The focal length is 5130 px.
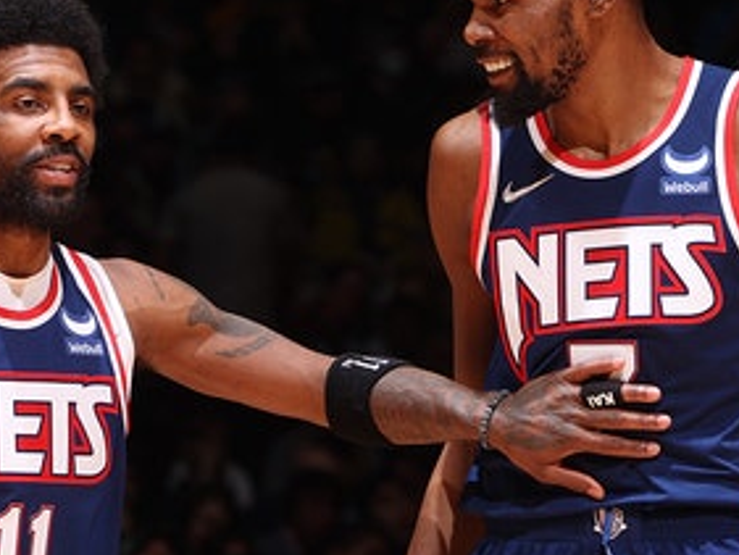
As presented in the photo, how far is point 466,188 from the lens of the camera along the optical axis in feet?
33.1

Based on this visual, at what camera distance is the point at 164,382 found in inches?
865

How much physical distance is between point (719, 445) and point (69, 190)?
1.42 meters

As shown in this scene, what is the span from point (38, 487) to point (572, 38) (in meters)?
1.32

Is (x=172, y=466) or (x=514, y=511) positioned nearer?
(x=514, y=511)

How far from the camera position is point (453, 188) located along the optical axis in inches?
399

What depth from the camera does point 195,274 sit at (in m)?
23.1

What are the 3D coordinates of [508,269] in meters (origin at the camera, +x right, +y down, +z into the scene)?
(0.27, -0.02, 9.78)

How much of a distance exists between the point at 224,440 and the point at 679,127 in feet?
38.6

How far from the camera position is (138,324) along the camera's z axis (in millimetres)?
10362

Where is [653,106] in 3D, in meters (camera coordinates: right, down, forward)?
(0.54, -0.32, 9.74)

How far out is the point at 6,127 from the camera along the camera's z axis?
392 inches

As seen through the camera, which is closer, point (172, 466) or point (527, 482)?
point (527, 482)

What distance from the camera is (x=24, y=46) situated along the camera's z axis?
10061 millimetres

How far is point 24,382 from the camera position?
31.9ft

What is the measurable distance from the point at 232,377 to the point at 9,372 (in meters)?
0.96

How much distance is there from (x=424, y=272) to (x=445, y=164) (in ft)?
44.4

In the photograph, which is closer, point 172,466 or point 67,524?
point 67,524

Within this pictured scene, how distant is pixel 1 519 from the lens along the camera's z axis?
963cm

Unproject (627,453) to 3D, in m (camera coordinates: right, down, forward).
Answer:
(0.47, 0.32, 9.34)

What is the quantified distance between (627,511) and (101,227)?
13.0m
